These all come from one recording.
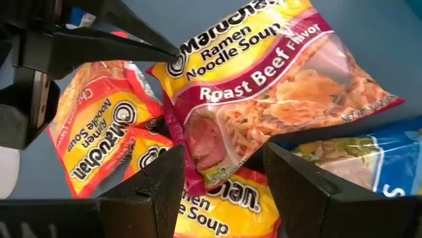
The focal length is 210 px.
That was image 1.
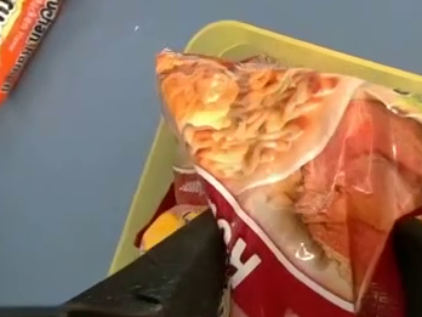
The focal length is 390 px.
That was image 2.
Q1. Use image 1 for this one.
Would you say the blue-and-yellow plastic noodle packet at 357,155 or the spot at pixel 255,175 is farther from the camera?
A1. The spot at pixel 255,175.

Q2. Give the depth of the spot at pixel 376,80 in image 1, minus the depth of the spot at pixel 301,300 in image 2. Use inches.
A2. 2.5 inches.

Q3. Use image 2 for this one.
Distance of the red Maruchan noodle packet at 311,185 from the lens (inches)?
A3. 3.1 inches.

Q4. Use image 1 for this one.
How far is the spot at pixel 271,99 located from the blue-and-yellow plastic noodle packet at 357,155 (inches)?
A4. 2.1 inches.

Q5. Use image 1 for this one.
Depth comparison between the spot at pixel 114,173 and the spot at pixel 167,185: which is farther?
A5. The spot at pixel 114,173.

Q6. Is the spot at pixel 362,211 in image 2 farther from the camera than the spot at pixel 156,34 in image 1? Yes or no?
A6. No.

